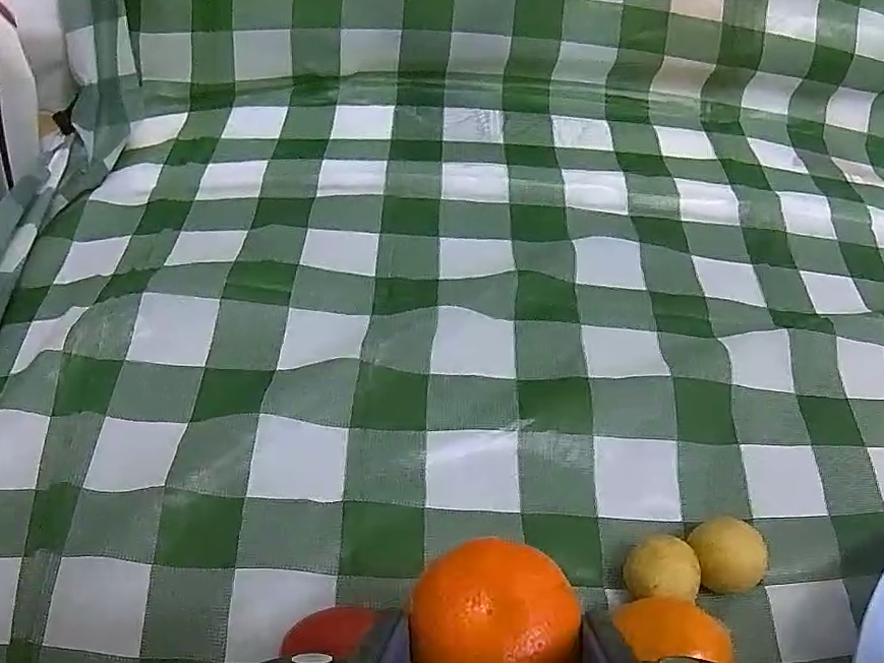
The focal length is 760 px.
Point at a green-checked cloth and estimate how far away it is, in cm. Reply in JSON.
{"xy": [579, 163], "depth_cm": 38.5}
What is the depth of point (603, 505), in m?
0.268
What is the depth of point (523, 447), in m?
0.274
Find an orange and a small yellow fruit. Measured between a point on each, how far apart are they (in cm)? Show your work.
Orange: pixel (494, 617), depth ≈ 13.8 cm
Small yellow fruit: pixel (663, 566), depth ≈ 23.6 cm
Offset in the image plane ≈ 5.4 cm
Depth offset = 23.6 - 13.8 = 9.8 cm
Total distance = √(offset in the image plane² + depth offset²) = √(5.4² + 9.8²) = 11.2 cm
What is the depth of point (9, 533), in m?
0.218
